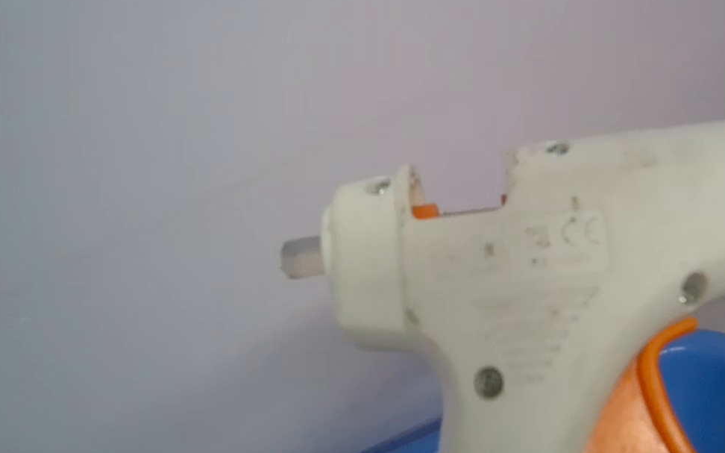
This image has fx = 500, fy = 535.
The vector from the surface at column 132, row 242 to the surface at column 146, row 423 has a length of 8.7 cm.
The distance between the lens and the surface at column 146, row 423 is 26.4 cm.
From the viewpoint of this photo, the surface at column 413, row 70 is 22.5 cm away.
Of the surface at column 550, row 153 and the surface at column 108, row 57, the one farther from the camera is the surface at column 108, row 57.
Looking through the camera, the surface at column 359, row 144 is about 23.4 cm away.
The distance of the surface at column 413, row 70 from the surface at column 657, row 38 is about 13.6 cm.
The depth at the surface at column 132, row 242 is 23.2 cm.
